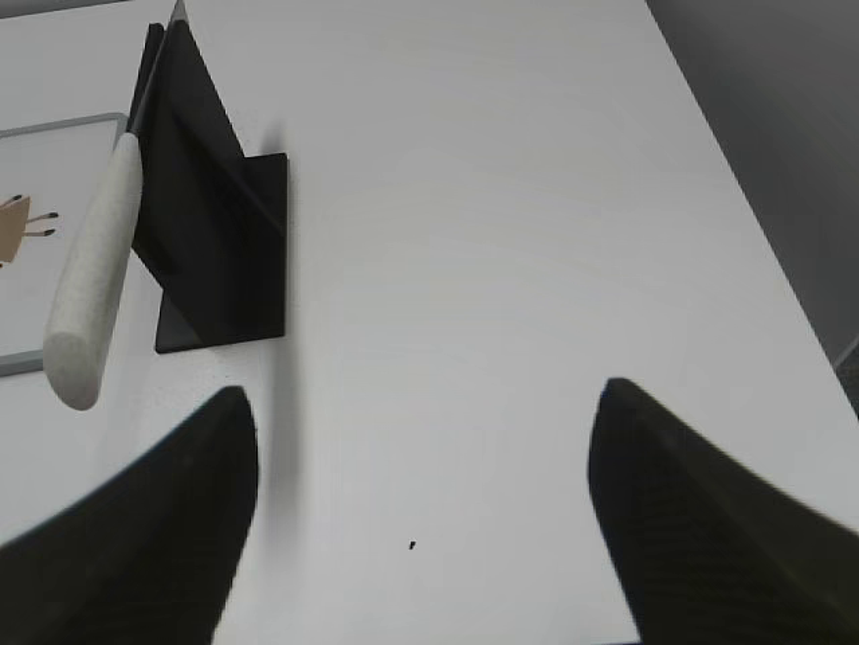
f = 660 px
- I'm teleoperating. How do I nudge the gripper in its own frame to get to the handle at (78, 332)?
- Left 121 mm, down 35 mm, forward 113 mm
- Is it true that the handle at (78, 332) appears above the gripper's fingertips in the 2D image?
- Yes
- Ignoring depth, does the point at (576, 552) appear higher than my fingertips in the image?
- No
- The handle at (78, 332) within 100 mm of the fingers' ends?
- No
